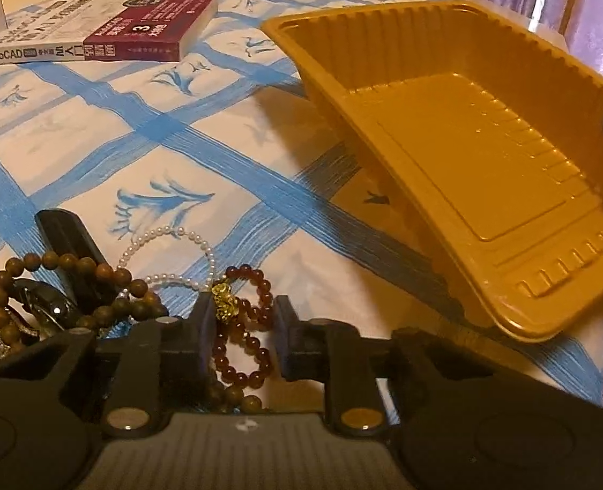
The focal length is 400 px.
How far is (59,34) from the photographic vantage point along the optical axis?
1.058 ft

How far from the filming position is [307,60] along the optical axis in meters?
0.214

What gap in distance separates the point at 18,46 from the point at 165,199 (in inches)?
11.96

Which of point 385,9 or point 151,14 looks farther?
point 151,14

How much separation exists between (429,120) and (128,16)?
0.338 m

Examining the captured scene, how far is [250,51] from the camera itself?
1.147 ft

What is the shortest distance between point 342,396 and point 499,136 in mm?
264

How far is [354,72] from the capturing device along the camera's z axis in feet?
0.954

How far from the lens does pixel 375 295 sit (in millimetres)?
181

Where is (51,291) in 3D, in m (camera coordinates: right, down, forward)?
(-0.090, 0.019, 0.124)

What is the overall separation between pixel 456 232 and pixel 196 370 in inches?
3.67

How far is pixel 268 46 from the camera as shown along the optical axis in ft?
1.183

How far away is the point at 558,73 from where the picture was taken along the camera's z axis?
23.0 cm

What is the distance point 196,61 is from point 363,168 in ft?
0.643

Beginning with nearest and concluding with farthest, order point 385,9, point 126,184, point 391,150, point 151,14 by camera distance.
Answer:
point 391,150, point 126,184, point 385,9, point 151,14

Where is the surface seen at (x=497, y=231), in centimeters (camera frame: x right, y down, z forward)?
(11.2, -0.5, 20.8)

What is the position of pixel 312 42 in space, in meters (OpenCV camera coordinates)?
(0.012, -0.147, 0.265)

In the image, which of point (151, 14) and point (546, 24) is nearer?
point (151, 14)

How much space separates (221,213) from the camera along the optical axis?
0.670ft

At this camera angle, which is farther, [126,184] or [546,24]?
[546,24]

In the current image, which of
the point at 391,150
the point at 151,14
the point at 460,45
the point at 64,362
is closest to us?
the point at 64,362

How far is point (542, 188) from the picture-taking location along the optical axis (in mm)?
233

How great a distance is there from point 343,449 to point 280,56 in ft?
1.177
